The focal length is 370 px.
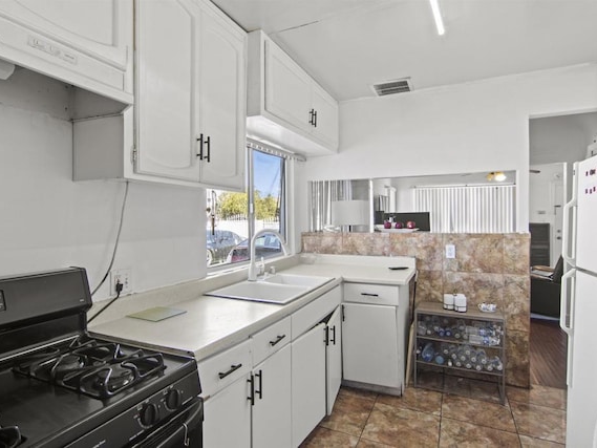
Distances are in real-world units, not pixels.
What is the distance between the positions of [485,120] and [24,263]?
3.11 metres

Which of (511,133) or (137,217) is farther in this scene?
(511,133)

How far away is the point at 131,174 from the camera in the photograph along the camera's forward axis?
1.38 metres

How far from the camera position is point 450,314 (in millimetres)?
2748

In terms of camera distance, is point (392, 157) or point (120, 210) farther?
point (392, 157)

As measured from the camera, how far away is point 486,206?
291 centimetres

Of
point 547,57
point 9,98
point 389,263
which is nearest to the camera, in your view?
point 9,98

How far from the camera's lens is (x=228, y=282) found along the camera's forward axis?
234 centimetres

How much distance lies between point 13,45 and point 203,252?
1374 millimetres

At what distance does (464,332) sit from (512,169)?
1.31m

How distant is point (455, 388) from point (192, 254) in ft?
7.13

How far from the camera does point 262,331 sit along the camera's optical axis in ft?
5.30

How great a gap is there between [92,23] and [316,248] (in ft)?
8.53

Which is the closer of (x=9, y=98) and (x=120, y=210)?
(x=9, y=98)

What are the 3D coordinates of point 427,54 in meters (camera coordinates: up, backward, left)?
(1.14, -2.47, -0.87)

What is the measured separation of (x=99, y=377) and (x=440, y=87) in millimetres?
3082

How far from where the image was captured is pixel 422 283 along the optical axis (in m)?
3.11

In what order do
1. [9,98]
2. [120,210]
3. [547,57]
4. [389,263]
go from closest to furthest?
1. [9,98]
2. [120,210]
3. [547,57]
4. [389,263]

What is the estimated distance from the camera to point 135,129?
138 cm

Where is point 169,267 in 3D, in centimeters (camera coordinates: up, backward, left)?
(-23, -193, 68)

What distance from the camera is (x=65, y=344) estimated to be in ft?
4.25

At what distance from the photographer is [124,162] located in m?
1.34

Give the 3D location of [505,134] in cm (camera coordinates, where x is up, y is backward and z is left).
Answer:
(70, -288, -162)
